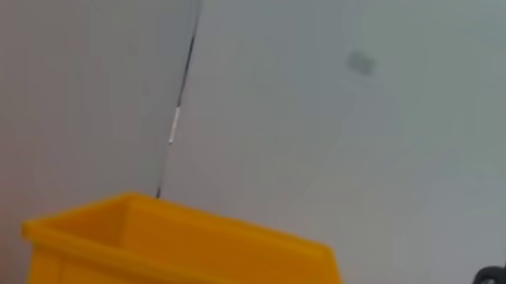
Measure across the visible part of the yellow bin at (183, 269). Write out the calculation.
Actual span ≈ 21.9 cm
Edge pixels: (30, 266), (337, 266)
Span in pixels = 337 - 30 = 307 px
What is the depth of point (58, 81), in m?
0.647
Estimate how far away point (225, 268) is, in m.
0.616
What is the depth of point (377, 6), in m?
0.855
